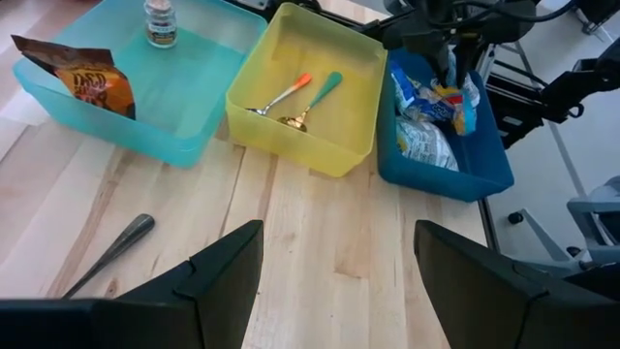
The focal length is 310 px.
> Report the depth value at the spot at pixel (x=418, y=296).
It's about 374mm away.
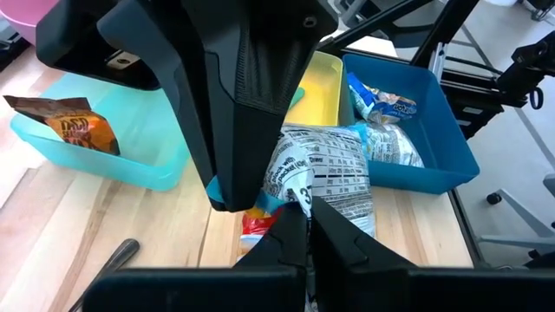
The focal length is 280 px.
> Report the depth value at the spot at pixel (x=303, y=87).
It's about 533mm away.
